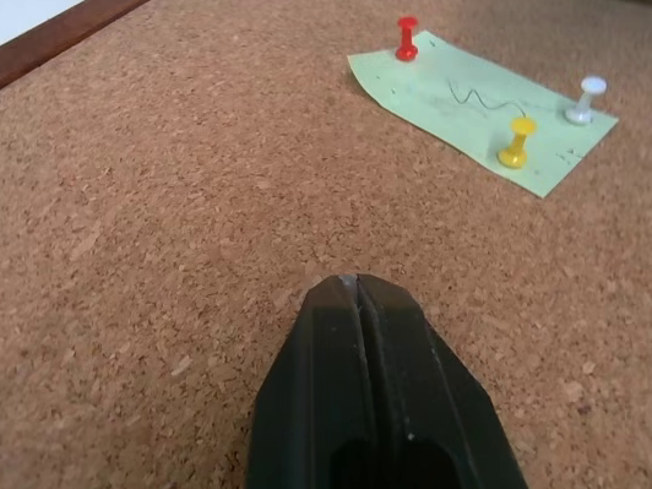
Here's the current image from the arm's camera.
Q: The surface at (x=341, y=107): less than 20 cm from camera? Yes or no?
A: yes
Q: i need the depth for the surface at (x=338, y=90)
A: approximately 15.9 cm
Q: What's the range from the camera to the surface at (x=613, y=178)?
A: approximately 13.8 cm
